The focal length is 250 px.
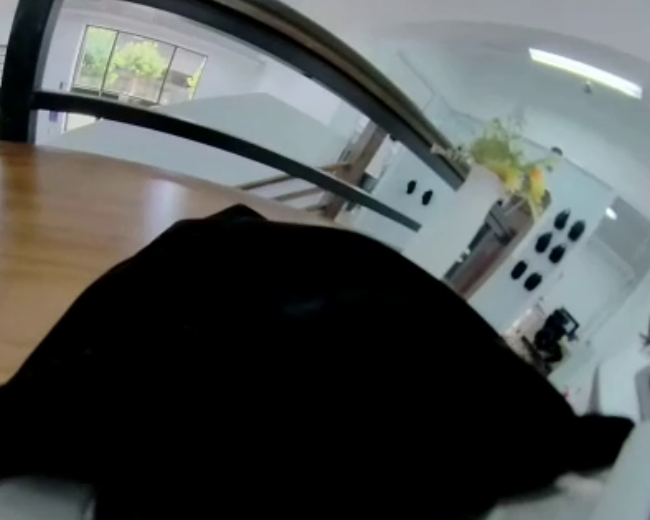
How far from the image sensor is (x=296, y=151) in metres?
1.86

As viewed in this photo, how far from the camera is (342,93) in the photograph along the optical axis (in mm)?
441

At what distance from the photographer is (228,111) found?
1.46m

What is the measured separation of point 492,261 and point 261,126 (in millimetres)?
1747

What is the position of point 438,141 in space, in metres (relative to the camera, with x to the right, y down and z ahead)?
(0.285, -0.299, 0.596)

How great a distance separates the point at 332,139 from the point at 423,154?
1.58m

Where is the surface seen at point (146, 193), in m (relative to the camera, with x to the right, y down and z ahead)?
(-0.198, -0.082, 0.238)

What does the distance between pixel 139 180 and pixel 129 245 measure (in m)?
0.15

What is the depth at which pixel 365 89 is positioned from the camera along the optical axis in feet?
1.45

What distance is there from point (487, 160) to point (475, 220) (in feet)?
0.36

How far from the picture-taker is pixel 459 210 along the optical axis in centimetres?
46.2

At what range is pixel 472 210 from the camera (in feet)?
1.48

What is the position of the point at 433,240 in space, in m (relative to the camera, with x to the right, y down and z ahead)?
(0.210, -0.041, 0.481)

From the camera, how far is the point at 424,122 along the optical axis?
1.815 feet

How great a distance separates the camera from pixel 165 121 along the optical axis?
1.087 ft

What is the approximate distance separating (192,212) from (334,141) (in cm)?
202.7

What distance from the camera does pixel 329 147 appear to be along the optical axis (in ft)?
6.68

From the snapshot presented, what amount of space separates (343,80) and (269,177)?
1.52 metres
